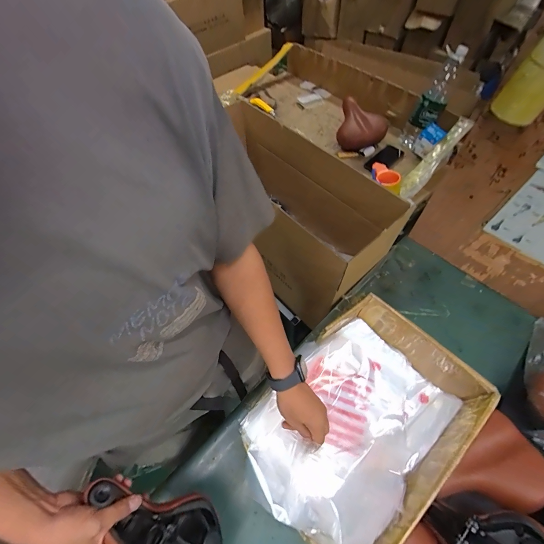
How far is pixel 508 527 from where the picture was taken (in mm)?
473

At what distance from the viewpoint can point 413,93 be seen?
106.5 cm

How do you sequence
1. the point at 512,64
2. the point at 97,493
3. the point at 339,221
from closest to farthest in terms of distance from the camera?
1. the point at 97,493
2. the point at 512,64
3. the point at 339,221

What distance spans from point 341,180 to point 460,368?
2.107 feet

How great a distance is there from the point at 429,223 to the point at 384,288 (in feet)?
0.863

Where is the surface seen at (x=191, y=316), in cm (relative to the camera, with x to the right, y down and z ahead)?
(-8.5, 4.7, 29.3)

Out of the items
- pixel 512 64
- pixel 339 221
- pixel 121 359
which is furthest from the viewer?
pixel 339 221

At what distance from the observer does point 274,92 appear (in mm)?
1365

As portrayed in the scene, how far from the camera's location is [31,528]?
1.193 ft

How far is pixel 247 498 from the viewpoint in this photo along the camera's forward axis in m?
0.615

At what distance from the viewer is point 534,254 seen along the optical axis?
2.365 feet

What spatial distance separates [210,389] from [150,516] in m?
0.206

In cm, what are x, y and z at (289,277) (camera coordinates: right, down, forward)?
(6.5, 1.9, 101.5)

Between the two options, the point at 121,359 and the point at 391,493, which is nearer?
the point at 121,359

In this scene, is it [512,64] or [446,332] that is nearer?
[512,64]

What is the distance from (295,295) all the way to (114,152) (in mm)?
939

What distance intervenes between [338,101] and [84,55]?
138.9 centimetres

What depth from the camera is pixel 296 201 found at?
116.1cm

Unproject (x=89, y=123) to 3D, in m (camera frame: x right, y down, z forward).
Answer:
(-0.105, -0.086, 0.159)

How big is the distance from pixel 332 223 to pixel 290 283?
0.947 feet

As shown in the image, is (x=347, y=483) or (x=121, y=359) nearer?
(x=121, y=359)

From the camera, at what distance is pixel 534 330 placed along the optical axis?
2.474 ft

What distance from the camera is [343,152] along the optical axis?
1.082 meters
